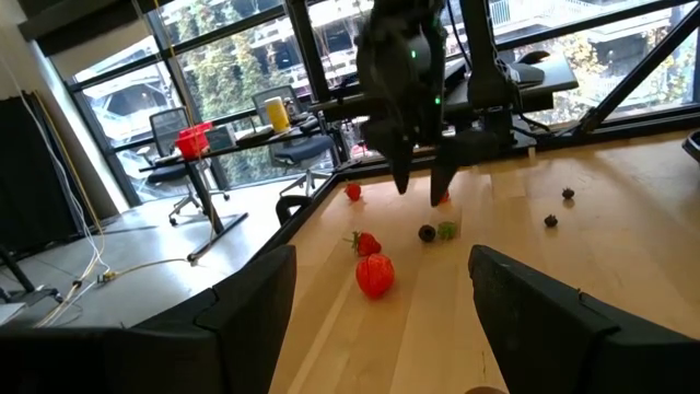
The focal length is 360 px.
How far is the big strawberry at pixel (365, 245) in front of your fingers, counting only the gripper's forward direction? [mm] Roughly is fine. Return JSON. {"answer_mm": 349}
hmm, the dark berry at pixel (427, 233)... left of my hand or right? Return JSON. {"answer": "right"}
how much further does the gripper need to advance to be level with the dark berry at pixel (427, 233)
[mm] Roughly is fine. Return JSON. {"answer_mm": 360}
